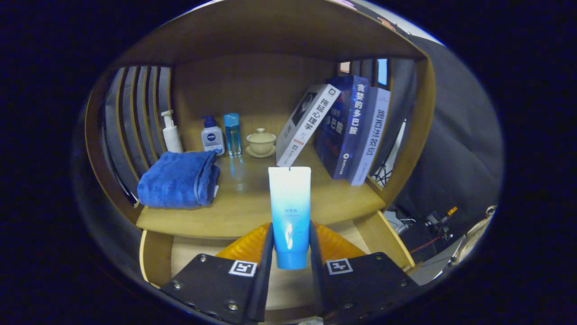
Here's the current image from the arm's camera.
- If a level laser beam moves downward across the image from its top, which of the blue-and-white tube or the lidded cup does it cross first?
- the lidded cup
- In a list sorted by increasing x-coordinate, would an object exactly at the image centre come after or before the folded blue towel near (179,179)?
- after
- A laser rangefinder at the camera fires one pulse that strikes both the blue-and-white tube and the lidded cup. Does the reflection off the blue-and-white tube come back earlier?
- yes
